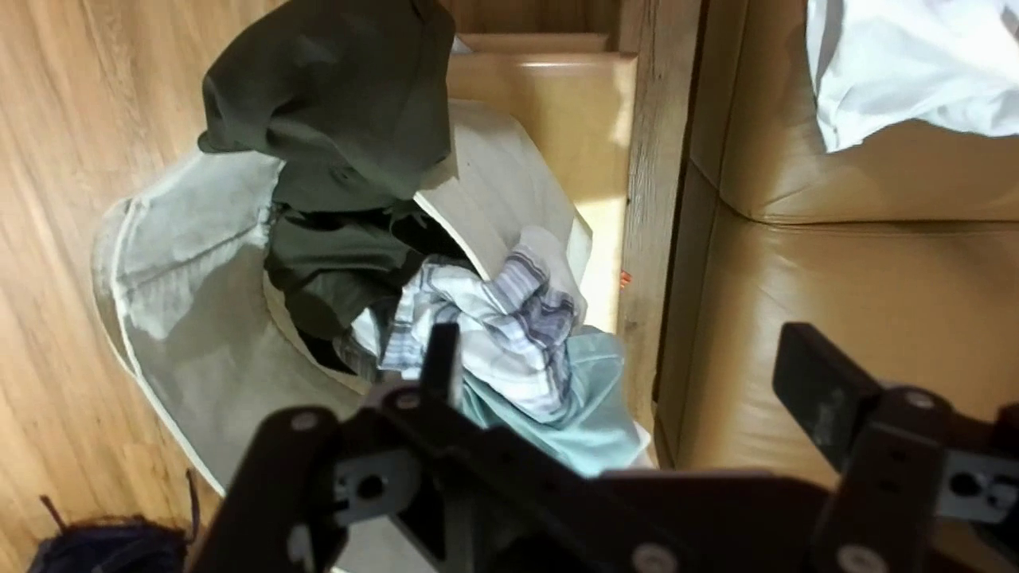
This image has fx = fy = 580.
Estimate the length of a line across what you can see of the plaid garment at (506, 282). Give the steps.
Physical size ≈ 12.9 cm
Opposite edges: (476, 377), (524, 229)
Size in pixels = √((524 - 476)² + (377 - 229)²) = 156 px
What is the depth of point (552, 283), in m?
0.467
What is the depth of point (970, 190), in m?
0.753
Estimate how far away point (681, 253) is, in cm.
112.6
